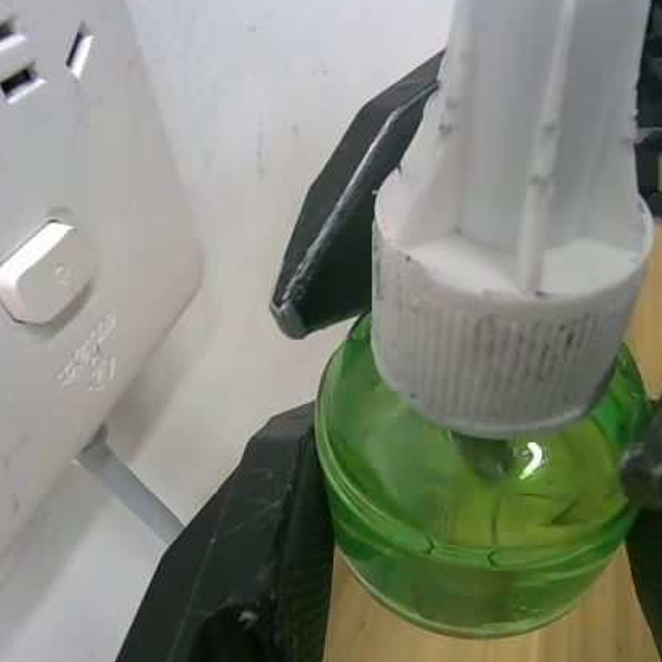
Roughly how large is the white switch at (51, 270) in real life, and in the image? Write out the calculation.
Real size ≈ 1.9 cm
Edge pixels: (6, 312), (84, 240)
Apparent size = √((84 − 6)² + (312 − 240)²) = 106 px
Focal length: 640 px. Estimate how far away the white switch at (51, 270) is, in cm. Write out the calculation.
Distance from the camera = focal length × real size ÷ apparent size = 640 × 1.9 ÷ 106 = 11.5 cm
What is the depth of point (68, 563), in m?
0.17
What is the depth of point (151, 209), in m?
0.13
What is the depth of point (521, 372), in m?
0.06
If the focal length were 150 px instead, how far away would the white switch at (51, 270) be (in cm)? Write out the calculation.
Distance from the camera = focal length × real size ÷ apparent size = 150 × 1.9 ÷ 106 = 2.7 cm
